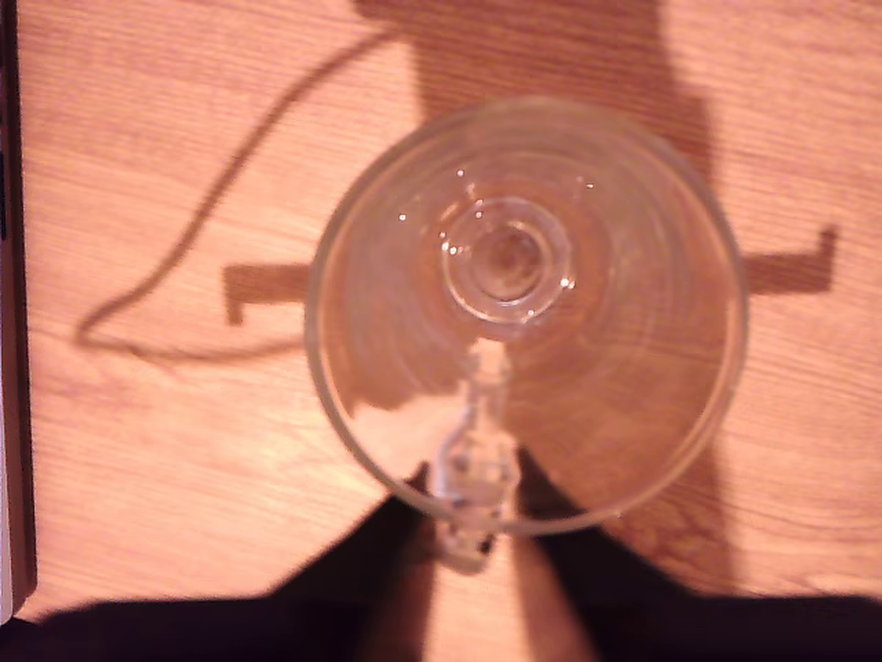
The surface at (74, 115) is zero centimetres above the table.
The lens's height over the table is twenty centimetres.
